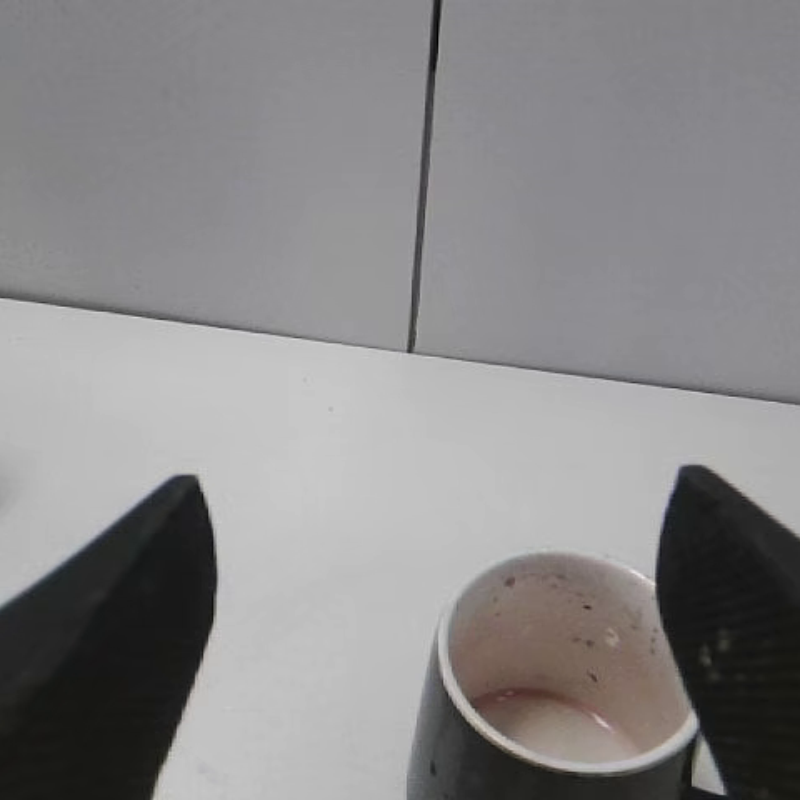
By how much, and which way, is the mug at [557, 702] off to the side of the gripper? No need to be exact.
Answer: Just about 4 centimetres right.
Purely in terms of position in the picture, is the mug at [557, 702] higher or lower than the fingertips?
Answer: The mug at [557, 702] is lower in the picture.
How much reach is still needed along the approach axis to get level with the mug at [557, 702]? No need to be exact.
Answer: Looks like 12 centimetres.
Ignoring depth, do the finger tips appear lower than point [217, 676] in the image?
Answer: No.
